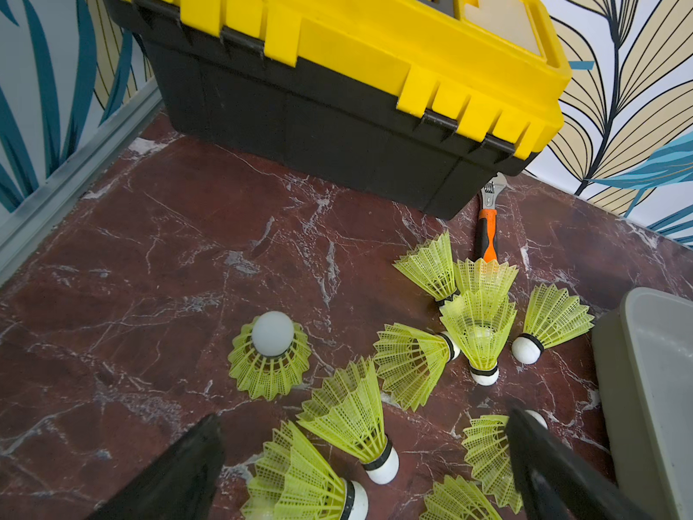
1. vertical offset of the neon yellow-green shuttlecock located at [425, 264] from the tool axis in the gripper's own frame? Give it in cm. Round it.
Down by 4 cm.
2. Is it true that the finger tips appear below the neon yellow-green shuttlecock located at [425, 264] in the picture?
Yes.
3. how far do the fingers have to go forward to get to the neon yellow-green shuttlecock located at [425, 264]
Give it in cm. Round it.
18 cm.
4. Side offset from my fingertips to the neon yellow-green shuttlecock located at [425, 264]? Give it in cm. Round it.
Right by 6 cm.
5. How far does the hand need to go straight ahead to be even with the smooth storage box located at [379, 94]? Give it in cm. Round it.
19 cm.
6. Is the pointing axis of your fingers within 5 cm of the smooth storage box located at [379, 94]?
No.
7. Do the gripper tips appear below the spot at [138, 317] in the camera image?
Yes.
